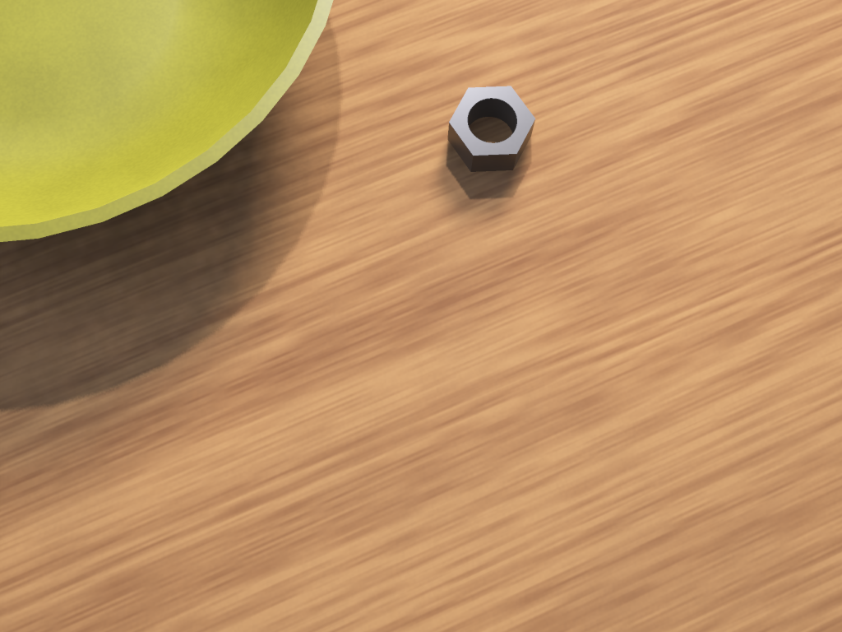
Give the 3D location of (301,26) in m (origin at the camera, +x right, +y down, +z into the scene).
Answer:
(-0.024, -0.058, 0.215)

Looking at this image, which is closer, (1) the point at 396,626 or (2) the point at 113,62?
(1) the point at 396,626

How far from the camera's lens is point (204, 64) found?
0.234 m

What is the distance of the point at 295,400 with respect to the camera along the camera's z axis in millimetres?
218

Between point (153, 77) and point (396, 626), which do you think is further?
point (153, 77)

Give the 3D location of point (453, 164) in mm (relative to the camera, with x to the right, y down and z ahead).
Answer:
(7, -33, 234)

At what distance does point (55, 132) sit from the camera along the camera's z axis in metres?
0.231

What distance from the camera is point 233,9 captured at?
237mm

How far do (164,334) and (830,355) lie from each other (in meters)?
0.139

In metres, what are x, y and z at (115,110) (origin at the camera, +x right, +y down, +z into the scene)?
(-0.066, -0.045, 0.232)

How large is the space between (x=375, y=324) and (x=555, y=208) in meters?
0.047

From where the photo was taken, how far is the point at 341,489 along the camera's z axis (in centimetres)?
21.3

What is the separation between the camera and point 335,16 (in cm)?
24.5

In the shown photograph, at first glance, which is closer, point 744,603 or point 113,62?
point 744,603

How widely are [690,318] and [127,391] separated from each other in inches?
4.63

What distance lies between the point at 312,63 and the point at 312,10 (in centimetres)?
2.9

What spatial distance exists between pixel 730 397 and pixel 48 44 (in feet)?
0.544

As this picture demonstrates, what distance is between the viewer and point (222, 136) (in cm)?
20.3

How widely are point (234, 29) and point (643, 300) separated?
107mm

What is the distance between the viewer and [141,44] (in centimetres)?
23.7

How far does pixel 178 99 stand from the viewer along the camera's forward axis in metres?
0.232
